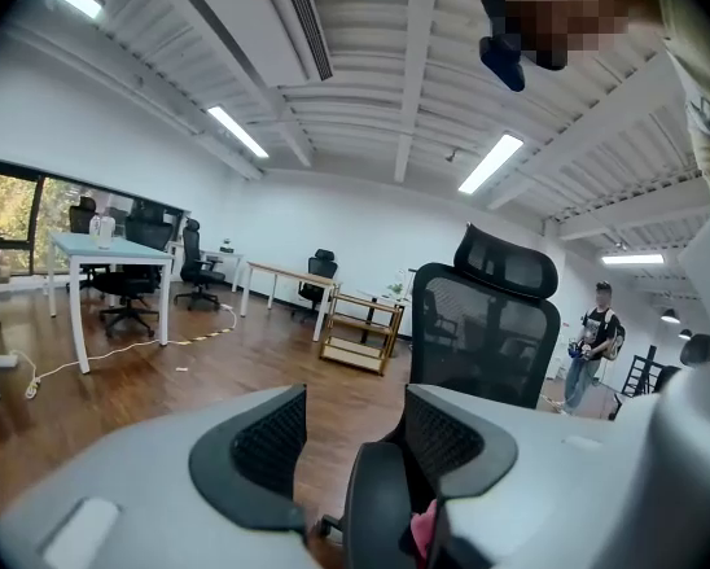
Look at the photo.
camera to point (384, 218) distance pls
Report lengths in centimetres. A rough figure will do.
In camera coordinates, point (384, 218) has a depth of 328 cm.
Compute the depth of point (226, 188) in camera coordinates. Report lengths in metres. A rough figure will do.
The camera is separated from point (226, 188) by 3.63 m.
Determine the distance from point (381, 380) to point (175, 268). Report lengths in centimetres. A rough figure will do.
Measured in 3D, the distance from point (381, 380) to point (175, 268) is 402 cm.
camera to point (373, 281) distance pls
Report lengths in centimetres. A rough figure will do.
The range from the camera to point (373, 281) is 337 cm.
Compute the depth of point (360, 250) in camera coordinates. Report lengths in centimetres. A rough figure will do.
Looking through the camera, point (360, 250) is about 337 cm away.
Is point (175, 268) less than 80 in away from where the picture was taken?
no
